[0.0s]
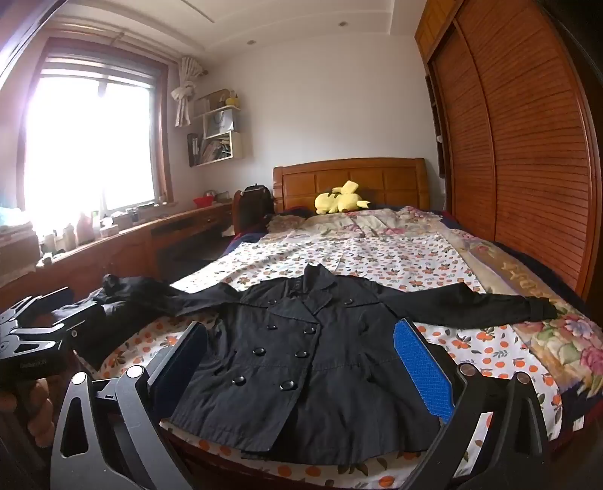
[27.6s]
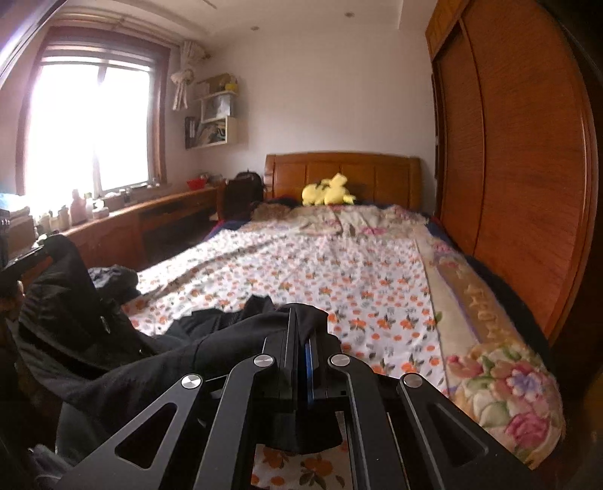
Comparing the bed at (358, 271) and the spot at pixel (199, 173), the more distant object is the spot at pixel (199, 173).
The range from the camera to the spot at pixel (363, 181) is 1.94m.
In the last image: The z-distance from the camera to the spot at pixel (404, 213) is 1.64m.
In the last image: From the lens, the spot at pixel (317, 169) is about 2.03m away.
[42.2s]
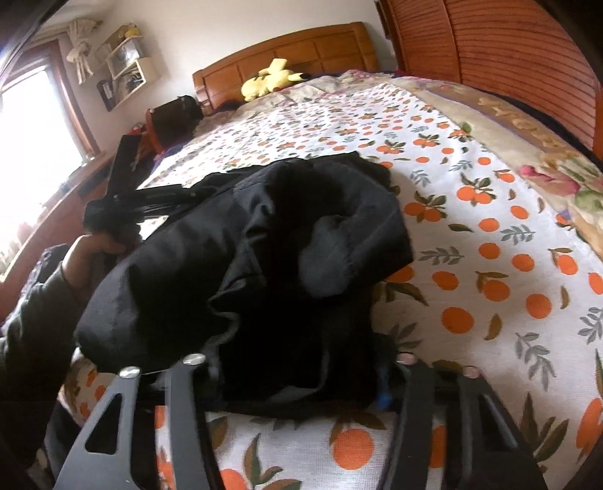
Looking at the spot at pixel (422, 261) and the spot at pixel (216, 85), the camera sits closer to the spot at pixel (422, 261).
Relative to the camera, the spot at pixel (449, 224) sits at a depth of 0.18m.
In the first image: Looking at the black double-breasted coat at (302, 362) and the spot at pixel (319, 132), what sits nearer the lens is the black double-breasted coat at (302, 362).
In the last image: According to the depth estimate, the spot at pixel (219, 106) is 1.45m from the camera.
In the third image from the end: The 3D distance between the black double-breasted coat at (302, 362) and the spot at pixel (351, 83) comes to 2.39m.
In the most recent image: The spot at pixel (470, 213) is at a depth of 0.18m.
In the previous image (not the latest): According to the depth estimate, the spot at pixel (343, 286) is 0.78m from the camera.
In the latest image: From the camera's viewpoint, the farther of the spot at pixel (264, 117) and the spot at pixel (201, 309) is the spot at pixel (264, 117).
